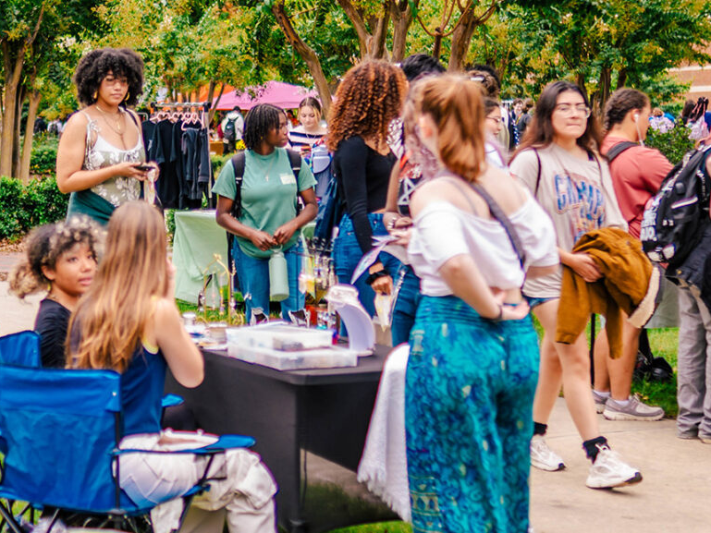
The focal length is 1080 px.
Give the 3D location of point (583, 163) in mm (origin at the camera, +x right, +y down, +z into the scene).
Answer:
(1114, -501, 5276)

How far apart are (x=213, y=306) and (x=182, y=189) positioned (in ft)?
20.2

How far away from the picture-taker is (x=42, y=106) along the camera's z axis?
52.1m

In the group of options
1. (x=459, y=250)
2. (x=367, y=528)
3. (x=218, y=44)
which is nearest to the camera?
(x=459, y=250)

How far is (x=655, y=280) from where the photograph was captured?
17.7 feet

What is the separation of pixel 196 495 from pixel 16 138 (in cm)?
1922

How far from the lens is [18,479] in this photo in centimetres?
368

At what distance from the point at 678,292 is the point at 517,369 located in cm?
398

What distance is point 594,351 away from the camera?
680 cm

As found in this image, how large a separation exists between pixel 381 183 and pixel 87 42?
21.4 metres

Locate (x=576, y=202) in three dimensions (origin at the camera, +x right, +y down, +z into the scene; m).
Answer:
(1.07, -0.31, 5.24)

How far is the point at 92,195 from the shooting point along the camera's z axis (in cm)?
568

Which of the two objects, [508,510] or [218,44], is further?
[218,44]

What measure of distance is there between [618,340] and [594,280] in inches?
13.9

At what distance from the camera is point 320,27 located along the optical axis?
26168mm

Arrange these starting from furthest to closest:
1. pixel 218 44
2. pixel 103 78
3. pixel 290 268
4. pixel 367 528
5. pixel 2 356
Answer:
pixel 218 44, pixel 290 268, pixel 103 78, pixel 367 528, pixel 2 356

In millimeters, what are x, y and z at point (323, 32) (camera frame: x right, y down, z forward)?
(-805, -5816, 26855)

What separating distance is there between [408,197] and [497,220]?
132 cm

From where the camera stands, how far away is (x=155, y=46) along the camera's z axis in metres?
28.5

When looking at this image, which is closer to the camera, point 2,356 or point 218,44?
point 2,356

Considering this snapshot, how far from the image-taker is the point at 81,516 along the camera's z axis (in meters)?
3.79

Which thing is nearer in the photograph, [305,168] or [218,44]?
[305,168]

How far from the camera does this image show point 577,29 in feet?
86.2
